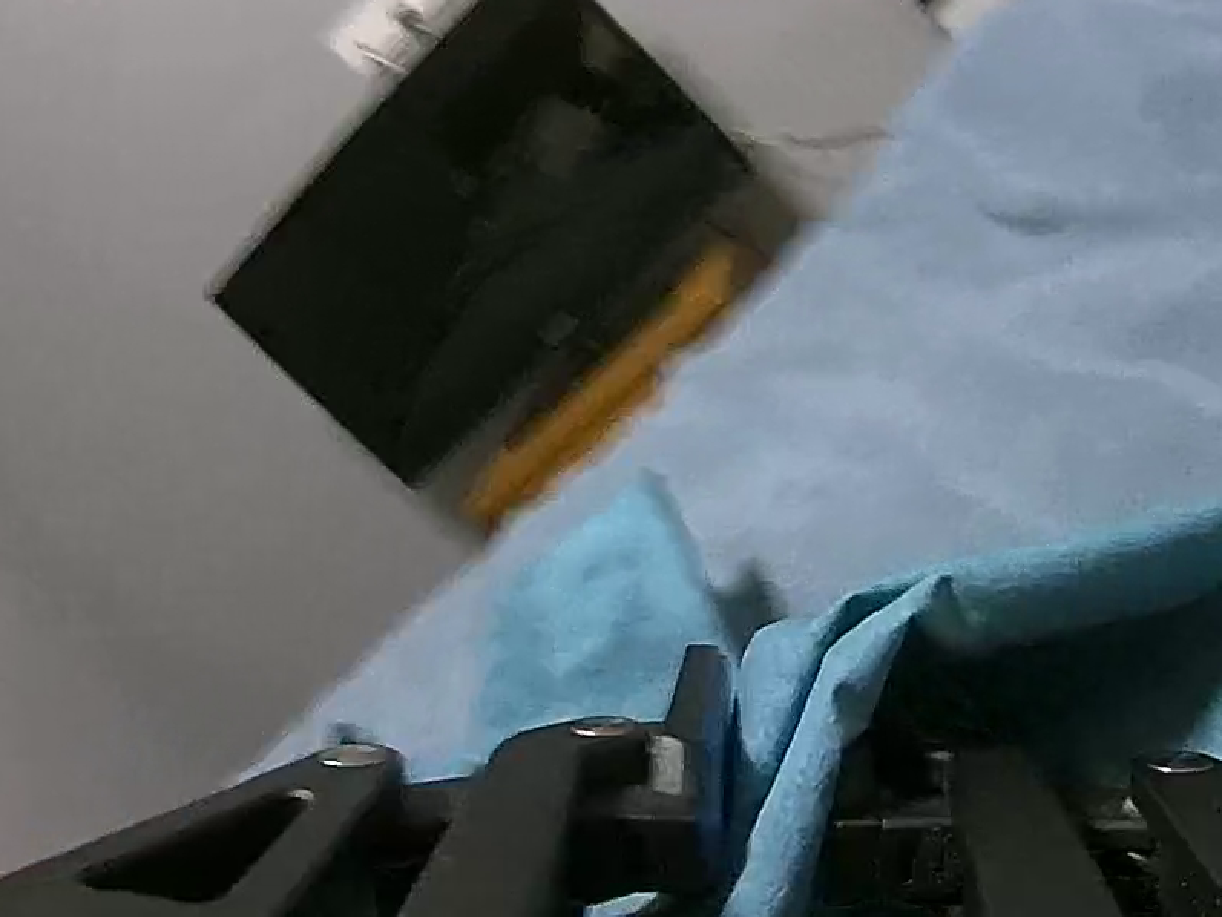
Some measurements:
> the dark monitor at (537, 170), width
Around 49.4 centimetres
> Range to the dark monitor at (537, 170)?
Around 168.7 centimetres
